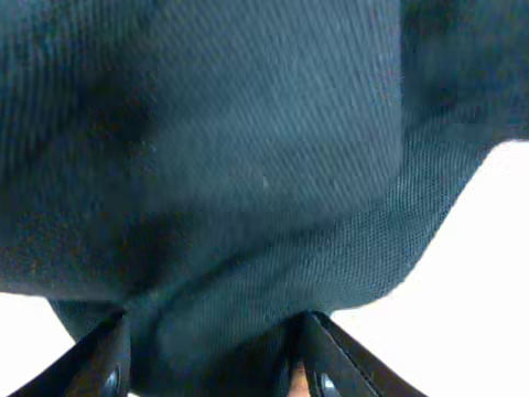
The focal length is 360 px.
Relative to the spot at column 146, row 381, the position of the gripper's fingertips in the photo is higher.
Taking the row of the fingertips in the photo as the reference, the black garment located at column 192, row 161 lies above it.
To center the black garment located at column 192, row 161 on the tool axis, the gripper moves 1 centimetre left and 4 centimetres up.
